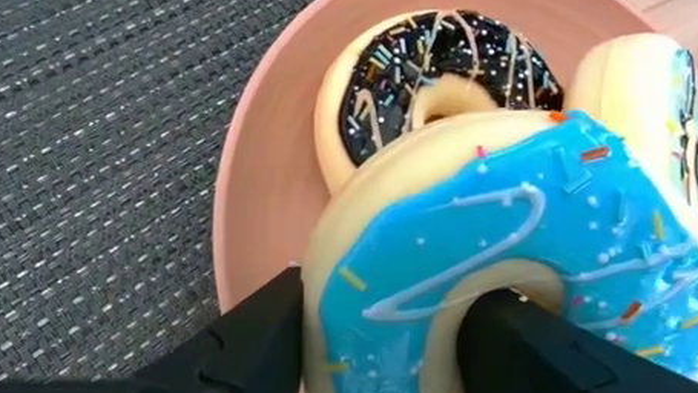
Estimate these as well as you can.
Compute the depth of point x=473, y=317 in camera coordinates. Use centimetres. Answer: about 8.7 cm
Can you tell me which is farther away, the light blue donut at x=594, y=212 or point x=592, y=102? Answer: point x=592, y=102
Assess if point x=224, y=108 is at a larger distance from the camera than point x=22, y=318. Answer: yes
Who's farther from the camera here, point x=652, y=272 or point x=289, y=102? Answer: point x=289, y=102
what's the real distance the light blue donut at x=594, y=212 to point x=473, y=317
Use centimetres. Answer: about 2.6 cm
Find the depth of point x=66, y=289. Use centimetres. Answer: about 13.7 cm
